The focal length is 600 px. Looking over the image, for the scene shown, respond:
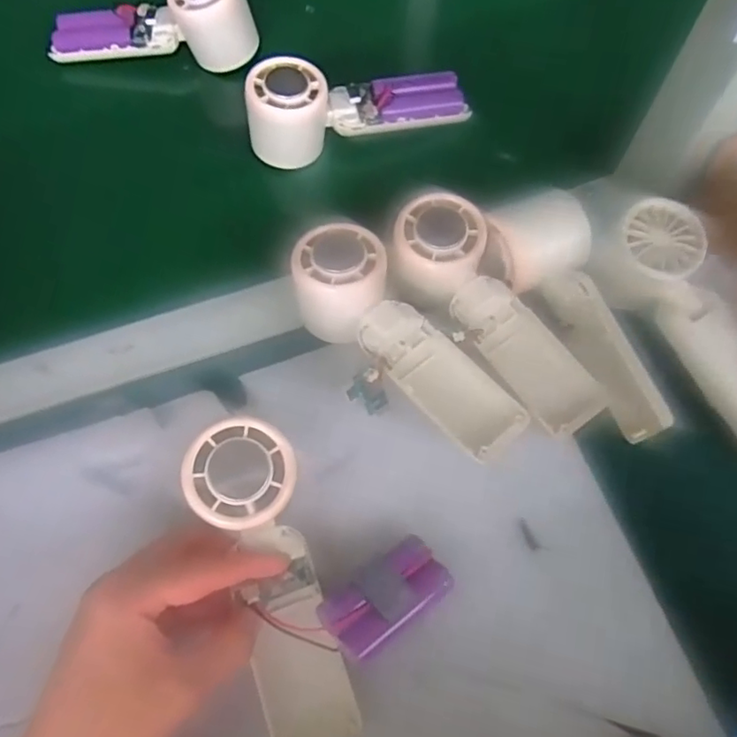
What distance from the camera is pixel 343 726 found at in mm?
296

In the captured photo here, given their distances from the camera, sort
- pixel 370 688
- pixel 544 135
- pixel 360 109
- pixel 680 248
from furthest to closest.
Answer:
1. pixel 544 135
2. pixel 360 109
3. pixel 680 248
4. pixel 370 688

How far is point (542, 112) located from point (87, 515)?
543 mm

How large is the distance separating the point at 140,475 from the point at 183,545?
0.066 m

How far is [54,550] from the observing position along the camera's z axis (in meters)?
0.334

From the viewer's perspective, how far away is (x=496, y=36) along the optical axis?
1.968 feet

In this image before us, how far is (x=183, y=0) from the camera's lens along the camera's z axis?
1.462 ft

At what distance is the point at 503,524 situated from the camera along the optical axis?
0.337 meters

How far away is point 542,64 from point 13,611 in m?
0.627

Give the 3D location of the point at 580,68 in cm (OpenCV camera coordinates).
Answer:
(20.5, -29.1, 57.7)

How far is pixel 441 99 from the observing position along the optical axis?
0.443m

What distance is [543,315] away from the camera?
39.1 cm

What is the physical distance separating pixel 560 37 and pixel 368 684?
0.588 m

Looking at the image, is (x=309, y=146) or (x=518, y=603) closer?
(x=518, y=603)

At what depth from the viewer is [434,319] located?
39.6cm

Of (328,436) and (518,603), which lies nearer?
(518,603)

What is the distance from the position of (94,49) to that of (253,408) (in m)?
0.334

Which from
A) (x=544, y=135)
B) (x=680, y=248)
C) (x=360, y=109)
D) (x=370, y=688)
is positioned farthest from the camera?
(x=544, y=135)

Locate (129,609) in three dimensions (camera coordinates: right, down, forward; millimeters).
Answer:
(-105, 105, 261)

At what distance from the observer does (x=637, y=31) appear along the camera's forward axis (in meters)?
0.546

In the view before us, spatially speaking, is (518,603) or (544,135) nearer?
(518,603)

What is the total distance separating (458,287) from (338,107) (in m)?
0.172

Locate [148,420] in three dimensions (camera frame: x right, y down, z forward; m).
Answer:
(-0.135, 0.032, 0.365)
